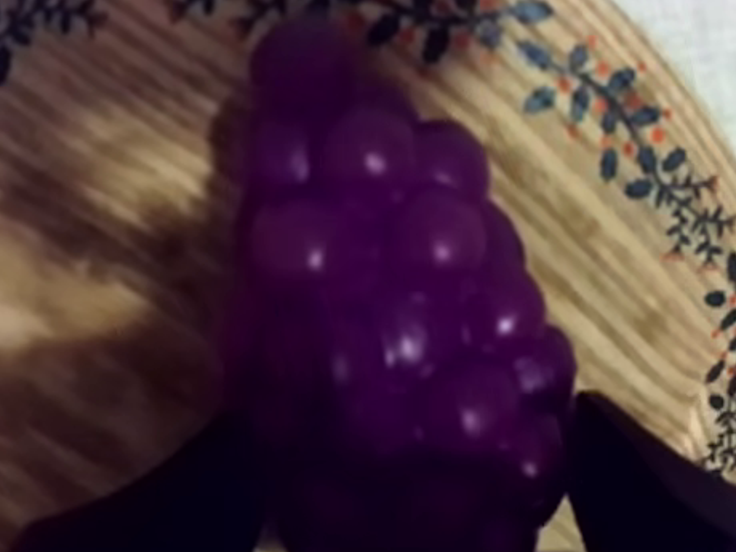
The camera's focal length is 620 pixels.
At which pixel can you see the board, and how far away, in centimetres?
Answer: <44, 288>, 12.3cm
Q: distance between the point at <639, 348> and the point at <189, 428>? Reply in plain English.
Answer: Approximately 11.7cm.
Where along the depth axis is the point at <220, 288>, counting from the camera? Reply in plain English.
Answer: 13.3cm or so.
